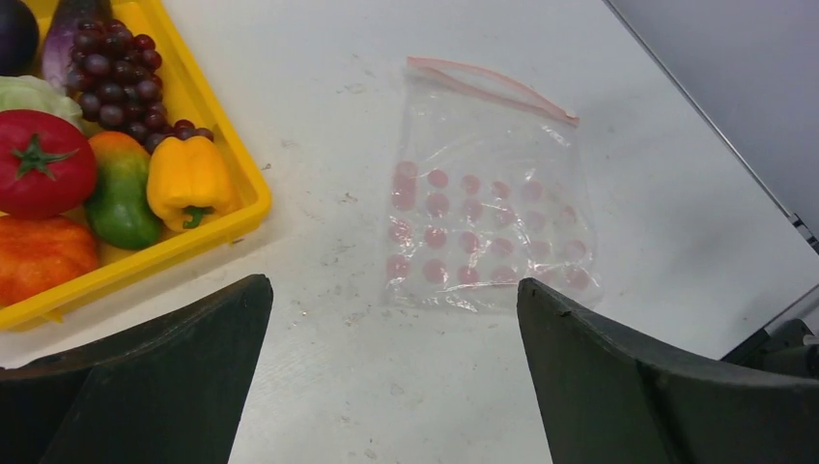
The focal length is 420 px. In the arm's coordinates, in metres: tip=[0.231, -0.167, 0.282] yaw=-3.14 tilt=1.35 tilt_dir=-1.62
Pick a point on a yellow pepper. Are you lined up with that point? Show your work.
Yellow pepper: pixel (191, 190)
Where the gripper would land if lowered straight down: (334, 380)
Offset right in the image ≈ -0.141 m
Offset up in the image ≈ 0.142 m
Image right, in the arm's axes = (cos(yaw), sin(yaw)) = (cos(-3.14), sin(-3.14)) = (-1.000, -0.002)
Image up, in the arm's axes = (-sin(yaw), cos(yaw)) = (0.002, -1.000)
Move = offset right × image right + offset up × image up = -0.141 × (-1.000, -0.002) + 0.142 × (0.002, -1.000) = (0.141, -0.142) m
Target = tip + move = (0.231, -0.167) + (0.141, -0.142) = (0.372, -0.309) m
Distance to move = √(0.141² + (-0.142)²) = 0.200 m
Lined up (within 0.02 m)? 0.200 ≥ 0.02, so no
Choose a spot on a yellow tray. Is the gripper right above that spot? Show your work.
Yellow tray: pixel (61, 299)
Where the gripper would land if lowered straight down: (334, 380)
Offset right in the image ≈ -0.215 m
Offset up in the image ≈ 0.042 m
Image right, in the arm's axes = (cos(yaw), sin(yaw)) = (cos(-3.14), sin(-3.14)) = (-1.000, -0.002)
Image up, in the arm's axes = (-sin(yaw), cos(yaw)) = (0.002, -1.000)
Move = offset right × image right + offset up × image up = -0.215 × (-1.000, -0.002) + 0.042 × (0.002, -1.000) = (0.215, -0.042) m
Target = tip + move = (0.231, -0.167) + (0.215, -0.042) = (0.446, -0.209) m
Distance to move = √(0.215² + (-0.042)²) = 0.219 m
Lined up (within 0.02 m)? 0.219 ≥ 0.02, so no
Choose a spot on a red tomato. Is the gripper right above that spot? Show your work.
Red tomato: pixel (46, 155)
Where the gripper would land if lowered straight down: (334, 380)
Offset right in the image ≈ -0.233 m
Offset up in the image ≈ 0.136 m
Image right, in the arm's axes = (cos(yaw), sin(yaw)) = (cos(-3.14), sin(-3.14)) = (-1.000, -0.002)
Image up, in the arm's axes = (-sin(yaw), cos(yaw)) = (0.002, -1.000)
Move = offset right × image right + offset up × image up = -0.233 × (-1.000, -0.002) + 0.136 × (0.002, -1.000) = (0.233, -0.136) m
Target = tip + move = (0.231, -0.167) + (0.233, -0.136) = (0.464, -0.303) m
Distance to move = √(0.233² + (-0.136)²) = 0.270 m
Lined up (within 0.02 m)? 0.270 ≥ 0.02, so no
